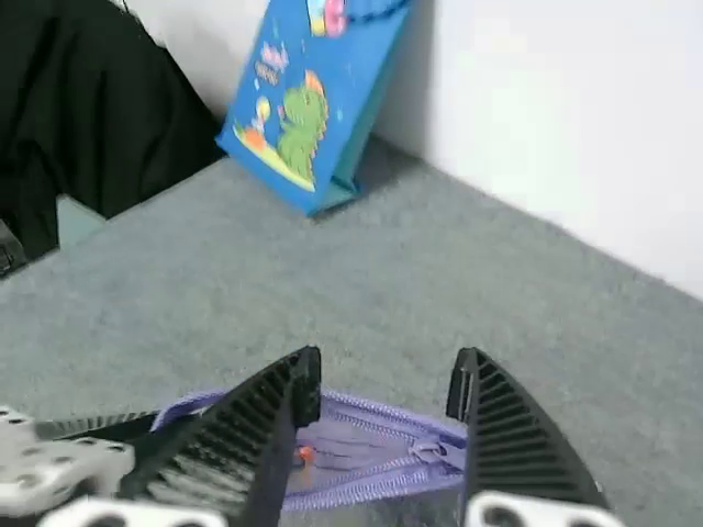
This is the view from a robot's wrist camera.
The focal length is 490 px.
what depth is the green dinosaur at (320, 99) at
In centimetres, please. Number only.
52.2

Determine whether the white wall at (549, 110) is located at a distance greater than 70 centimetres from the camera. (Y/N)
N.

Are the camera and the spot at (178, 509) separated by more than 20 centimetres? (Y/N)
N.

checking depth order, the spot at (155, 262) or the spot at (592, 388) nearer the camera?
spot at (592, 388)

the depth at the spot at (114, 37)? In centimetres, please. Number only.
71.1

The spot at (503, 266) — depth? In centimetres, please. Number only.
47.4

